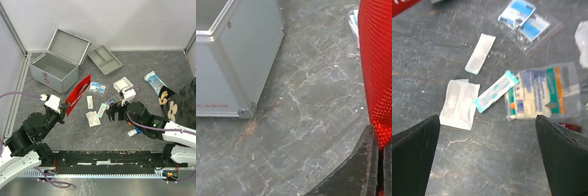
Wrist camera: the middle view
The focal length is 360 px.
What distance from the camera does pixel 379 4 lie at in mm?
125

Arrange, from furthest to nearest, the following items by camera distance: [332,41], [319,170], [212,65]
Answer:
[332,41], [319,170], [212,65]

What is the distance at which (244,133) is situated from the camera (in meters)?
0.450

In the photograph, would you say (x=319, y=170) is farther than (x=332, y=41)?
No

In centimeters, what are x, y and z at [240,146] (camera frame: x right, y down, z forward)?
(-5.8, 5.6, 44.2)

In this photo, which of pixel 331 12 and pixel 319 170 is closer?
pixel 319 170

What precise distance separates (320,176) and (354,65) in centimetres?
14.9

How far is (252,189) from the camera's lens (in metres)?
0.411

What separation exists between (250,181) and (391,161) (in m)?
0.335

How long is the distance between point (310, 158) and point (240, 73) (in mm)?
120

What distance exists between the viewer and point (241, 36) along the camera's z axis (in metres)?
0.384

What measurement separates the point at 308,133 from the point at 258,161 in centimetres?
6.3

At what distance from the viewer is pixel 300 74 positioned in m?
0.470

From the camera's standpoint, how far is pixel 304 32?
0.504 metres

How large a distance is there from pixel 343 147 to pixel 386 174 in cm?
31.9

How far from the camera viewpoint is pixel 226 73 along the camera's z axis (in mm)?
370

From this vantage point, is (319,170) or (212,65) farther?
(319,170)

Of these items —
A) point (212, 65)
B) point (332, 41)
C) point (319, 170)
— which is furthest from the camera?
point (332, 41)

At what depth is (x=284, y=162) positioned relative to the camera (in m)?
0.417

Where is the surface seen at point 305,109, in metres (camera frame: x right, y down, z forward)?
(0.015, 0.014, 0.444)

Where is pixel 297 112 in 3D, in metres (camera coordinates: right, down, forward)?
(0.006, 0.017, 0.444)

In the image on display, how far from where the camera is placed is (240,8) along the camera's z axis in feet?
1.251

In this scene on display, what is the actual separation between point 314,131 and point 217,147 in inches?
4.51
